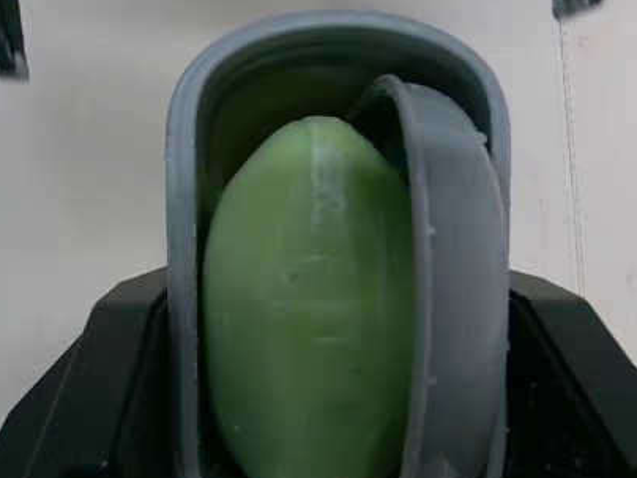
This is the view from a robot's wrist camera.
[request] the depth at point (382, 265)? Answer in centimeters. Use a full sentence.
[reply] Measured from the camera, point (382, 265) is 6.4 cm away.
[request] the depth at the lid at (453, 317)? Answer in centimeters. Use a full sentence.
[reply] Measured from the camera, the lid at (453, 317) is 6.0 cm away.
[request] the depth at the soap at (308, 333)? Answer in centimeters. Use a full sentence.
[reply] Measured from the camera, the soap at (308, 333) is 6.2 cm away.
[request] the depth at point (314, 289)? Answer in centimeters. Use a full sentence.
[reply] Measured from the camera, point (314, 289) is 6.2 cm away.
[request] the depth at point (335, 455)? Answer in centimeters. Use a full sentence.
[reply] Measured from the camera, point (335, 455) is 6.4 cm away.
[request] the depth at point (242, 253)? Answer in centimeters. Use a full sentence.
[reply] Measured from the camera, point (242, 253) is 6.6 cm away.
